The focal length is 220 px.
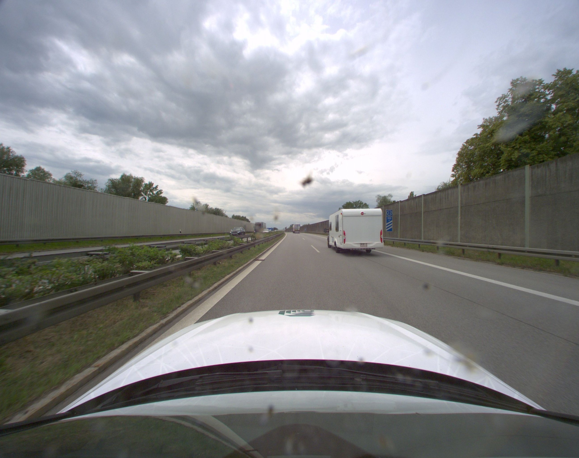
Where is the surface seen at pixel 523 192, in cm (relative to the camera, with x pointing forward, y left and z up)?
(1003, -1064, 160)

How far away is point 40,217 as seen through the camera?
48.7 ft

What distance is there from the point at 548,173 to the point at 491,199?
8.89ft

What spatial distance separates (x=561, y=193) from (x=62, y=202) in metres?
29.0

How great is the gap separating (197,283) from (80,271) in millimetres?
2374

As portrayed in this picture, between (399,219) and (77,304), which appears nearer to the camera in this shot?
(77,304)

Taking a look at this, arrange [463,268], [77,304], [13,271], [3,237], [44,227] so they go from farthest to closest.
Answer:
[44,227], [3,237], [463,268], [13,271], [77,304]

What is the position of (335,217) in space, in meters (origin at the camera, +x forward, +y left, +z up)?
(13.88, -2.71, 0.65)

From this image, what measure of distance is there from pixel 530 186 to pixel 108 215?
29.8m

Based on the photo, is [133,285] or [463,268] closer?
[133,285]

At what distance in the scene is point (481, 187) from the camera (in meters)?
12.3

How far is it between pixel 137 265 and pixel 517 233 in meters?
15.1

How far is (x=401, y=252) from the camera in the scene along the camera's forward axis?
1341 centimetres

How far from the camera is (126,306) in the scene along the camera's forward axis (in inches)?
148

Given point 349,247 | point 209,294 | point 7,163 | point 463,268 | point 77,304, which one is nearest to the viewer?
point 77,304

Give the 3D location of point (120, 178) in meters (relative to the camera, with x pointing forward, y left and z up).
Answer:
(53.86, 43.15, 11.99)

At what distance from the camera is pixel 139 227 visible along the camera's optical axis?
80.3ft

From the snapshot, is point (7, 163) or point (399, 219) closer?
point (399, 219)

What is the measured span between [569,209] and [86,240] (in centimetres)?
2729

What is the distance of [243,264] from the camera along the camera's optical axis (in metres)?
9.00

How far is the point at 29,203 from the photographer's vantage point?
46.6ft

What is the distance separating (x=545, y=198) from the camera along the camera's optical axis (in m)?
9.15

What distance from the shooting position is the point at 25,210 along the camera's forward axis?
14.0 m
